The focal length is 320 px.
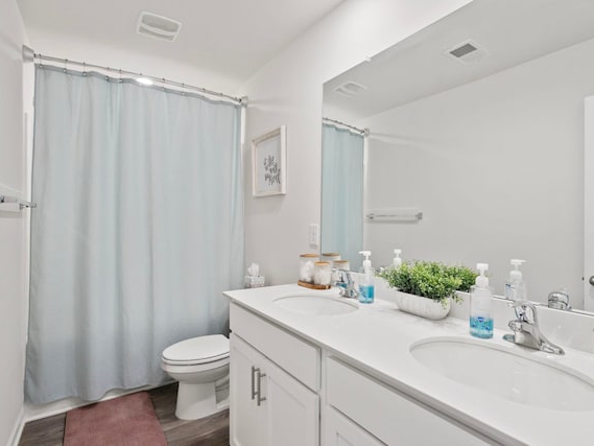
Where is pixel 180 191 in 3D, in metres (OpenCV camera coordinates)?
(-0.85, -0.23, 2.32)

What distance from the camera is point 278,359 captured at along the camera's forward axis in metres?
1.20

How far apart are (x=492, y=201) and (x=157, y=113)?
7.03ft

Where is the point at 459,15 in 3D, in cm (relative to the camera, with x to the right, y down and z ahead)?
(60, -76, 117)

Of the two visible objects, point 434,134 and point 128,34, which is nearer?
point 434,134

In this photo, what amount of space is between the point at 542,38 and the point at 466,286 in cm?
84

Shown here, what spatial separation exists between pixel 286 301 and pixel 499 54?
1301 millimetres

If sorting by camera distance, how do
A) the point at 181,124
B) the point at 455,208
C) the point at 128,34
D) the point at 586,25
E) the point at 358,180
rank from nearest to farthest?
the point at 586,25 → the point at 455,208 → the point at 358,180 → the point at 128,34 → the point at 181,124

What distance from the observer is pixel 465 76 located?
118 centimetres

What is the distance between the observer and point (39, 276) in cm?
189

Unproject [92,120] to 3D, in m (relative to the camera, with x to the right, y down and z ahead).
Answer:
(-1.31, -0.65, 2.04)

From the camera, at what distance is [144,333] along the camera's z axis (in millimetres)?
2178

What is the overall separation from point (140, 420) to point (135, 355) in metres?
0.40

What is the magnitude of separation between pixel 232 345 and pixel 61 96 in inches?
72.0

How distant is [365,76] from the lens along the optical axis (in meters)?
1.56

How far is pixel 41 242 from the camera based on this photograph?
6.25 feet

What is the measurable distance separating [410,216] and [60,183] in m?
2.05

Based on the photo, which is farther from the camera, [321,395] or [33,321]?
[33,321]

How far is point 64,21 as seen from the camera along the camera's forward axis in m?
1.84

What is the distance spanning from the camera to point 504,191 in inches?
41.6

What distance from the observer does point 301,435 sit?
3.51 feet

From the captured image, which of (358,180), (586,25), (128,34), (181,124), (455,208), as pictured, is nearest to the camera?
(586,25)

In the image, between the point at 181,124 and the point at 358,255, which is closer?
the point at 358,255
